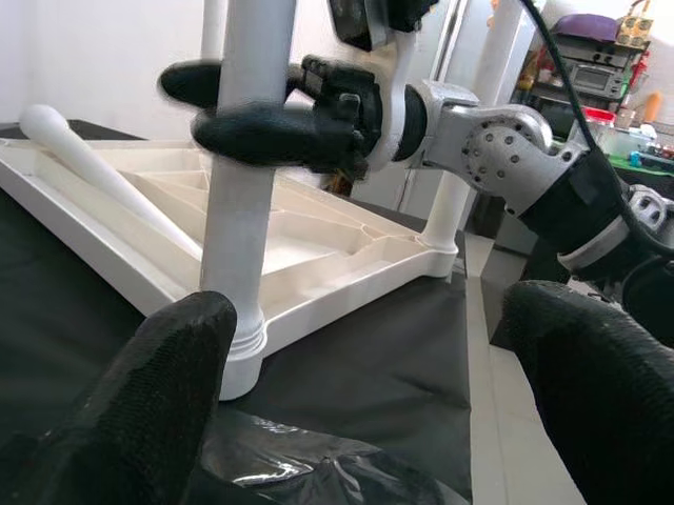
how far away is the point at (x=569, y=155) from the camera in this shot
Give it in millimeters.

Maybe 254 mm.

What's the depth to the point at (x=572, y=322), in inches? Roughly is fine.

3 in, roughly.

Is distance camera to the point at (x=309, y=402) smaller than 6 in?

no

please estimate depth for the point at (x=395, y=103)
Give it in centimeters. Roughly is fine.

It's 24 cm away.

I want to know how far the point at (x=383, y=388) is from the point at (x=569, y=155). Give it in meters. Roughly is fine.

Best guess: 0.20 m.

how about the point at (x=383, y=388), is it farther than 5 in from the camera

yes

